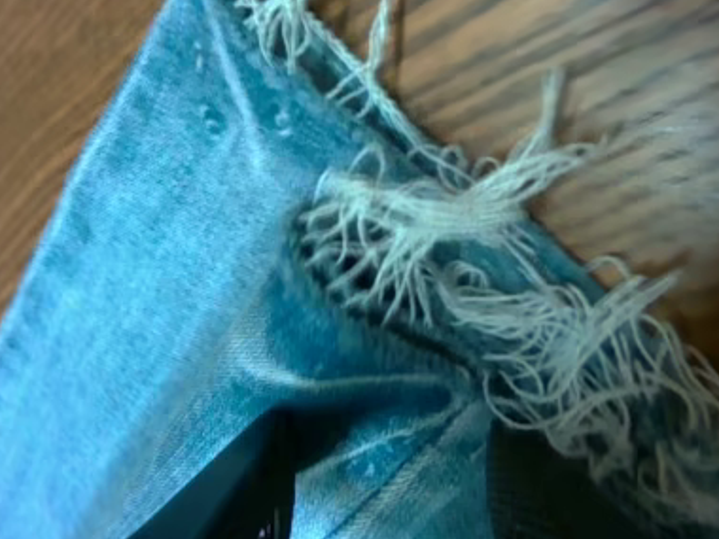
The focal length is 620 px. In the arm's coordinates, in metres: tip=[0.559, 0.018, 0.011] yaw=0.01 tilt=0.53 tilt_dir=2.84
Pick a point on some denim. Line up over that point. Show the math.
Denim: pixel (175, 331)
Going straight down, the gripper lands at: (409, 425)
Error right in the image ≈ -0.059 m
Error up in the image ≈ 0.002 m
Image right, in the arm's axes = (cos(yaw), sin(yaw)) = (cos(0.01), sin(0.01)) = (1.000, 0.010)
Image up, in the arm's axes = (-sin(yaw), cos(yaw)) = (-0.010, 1.000)
Move = error right * image right + error up * image up = -0.059 * (1.000, 0.010) + 0.002 * (-0.010, 1.000) = (-0.059, 0.001) m
Target = tip + move = (0.559, 0.018) + (-0.059, 0.001) = (0.500, 0.019) m
Distance to move = sqrt((-0.059)^2 + 0.001^2) = 0.059 m
Lined up to begin with (within 0.02 m)? 0.059 >= 0.02, so no
